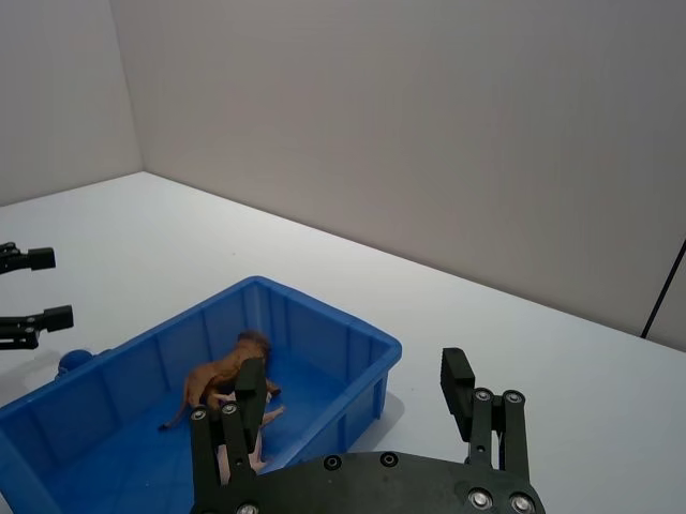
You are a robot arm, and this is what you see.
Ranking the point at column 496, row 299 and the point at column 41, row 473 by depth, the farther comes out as the point at column 496, row 299.
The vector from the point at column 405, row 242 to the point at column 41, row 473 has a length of 47 cm.
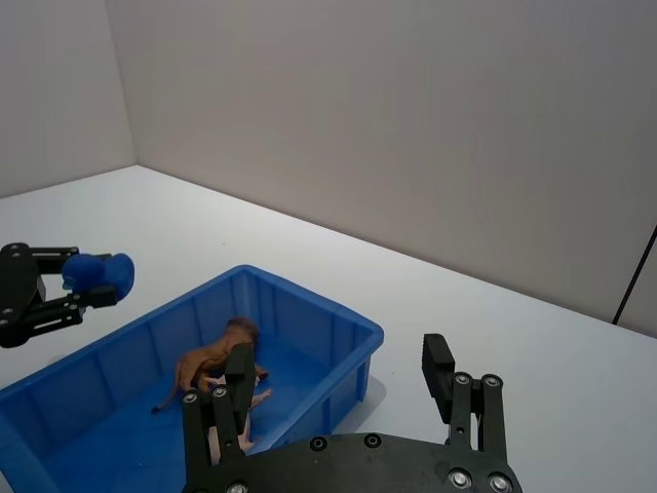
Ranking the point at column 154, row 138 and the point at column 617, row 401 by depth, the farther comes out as the point at column 154, row 138.
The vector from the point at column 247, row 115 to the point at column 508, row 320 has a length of 51 cm.
